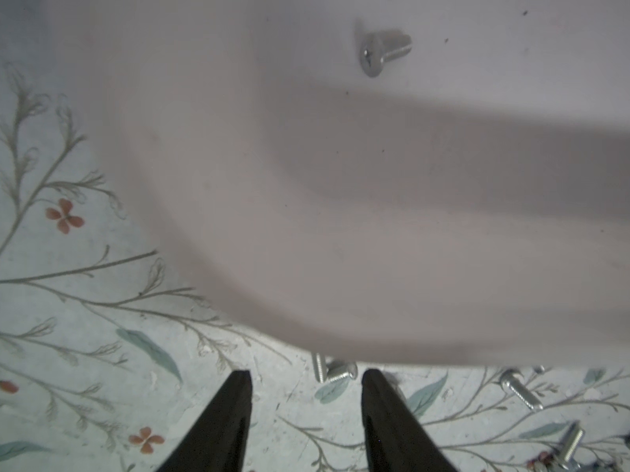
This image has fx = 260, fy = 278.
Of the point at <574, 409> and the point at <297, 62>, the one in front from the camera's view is the point at <297, 62>.
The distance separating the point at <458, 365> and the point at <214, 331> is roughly 113 mm.
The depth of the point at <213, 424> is 68 mm.
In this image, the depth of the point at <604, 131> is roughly 101 mm.
